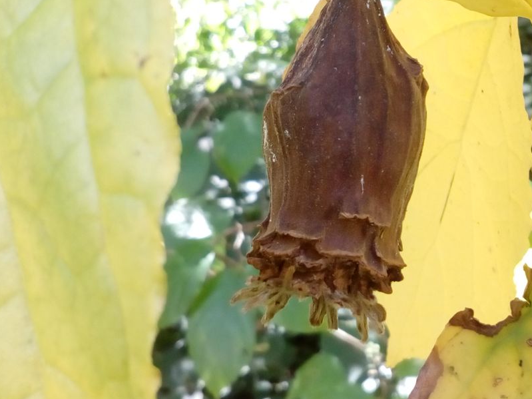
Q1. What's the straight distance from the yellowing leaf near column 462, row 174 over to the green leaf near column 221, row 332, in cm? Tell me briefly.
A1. Around 23.6 cm.

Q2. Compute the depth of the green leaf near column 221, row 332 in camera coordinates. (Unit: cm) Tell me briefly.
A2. It's about 40.8 cm away.

